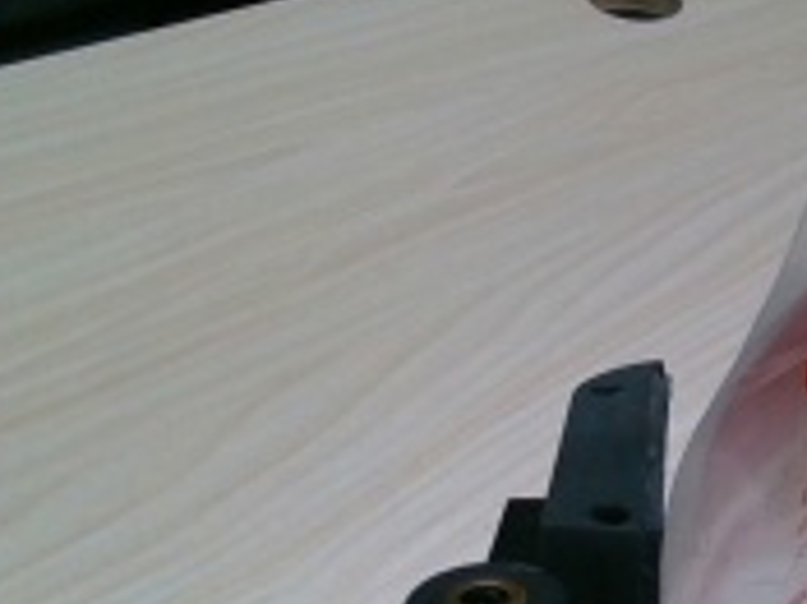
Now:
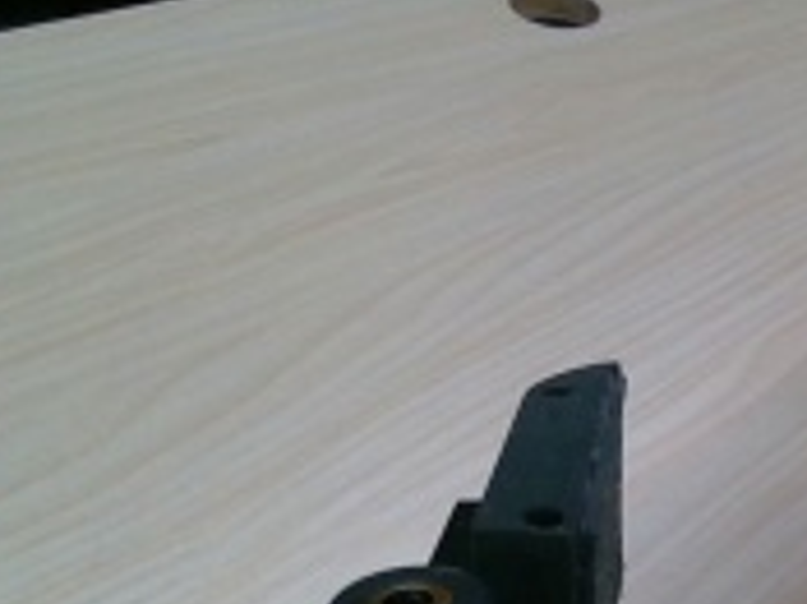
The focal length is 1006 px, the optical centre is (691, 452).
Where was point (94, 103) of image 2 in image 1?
[169, 118]
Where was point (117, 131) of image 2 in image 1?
[192, 146]
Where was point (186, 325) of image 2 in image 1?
[263, 349]
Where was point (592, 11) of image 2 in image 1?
[674, 1]
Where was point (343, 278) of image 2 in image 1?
[422, 296]
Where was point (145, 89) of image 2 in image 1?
[220, 101]
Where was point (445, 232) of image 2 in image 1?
[526, 243]
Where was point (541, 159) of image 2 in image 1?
[625, 161]
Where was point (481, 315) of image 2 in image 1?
[566, 332]
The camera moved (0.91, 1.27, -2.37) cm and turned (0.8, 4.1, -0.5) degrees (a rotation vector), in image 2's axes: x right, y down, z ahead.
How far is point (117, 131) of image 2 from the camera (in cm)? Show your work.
In image 1: (192, 146)
Lens distortion: small
Without the rotation = (192, 146) rotated by (-0.8, -4.1, 0.5) degrees = (104, 145)
Parallax in y = 145 − 131 = 14 px
Pixels from centre = 145 − 452 = -307 px
Depth = (focal length × move down − pixels from centre × move ahead) ÷ parallax = (1006 × 1.27 − (-307) × (-2.37)) ÷ 14 = (1277.62 − 727.59) ÷ 14 = 550.03 ÷ 14 = 39.3 cm
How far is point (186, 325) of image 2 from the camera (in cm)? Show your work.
In image 1: (263, 349)
Lens distortion: small
Without the rotation = (263, 349) rotated by (-0.8, -4.1, 0.5) degrees = (177, 356)
Parallax in y = 356 − 325 = 31 px
Pixels from centre = 356 − 452 = -96 px
Depth = (focal length × move down − pixels from centre × move ahead) ÷ parallax = (1006 × 1.27 − (-96) × (-2.37)) ÷ 31 = (1277.62 − 227.52) ÷ 31 = 1050.1 ÷ 31 = 33.9 cm
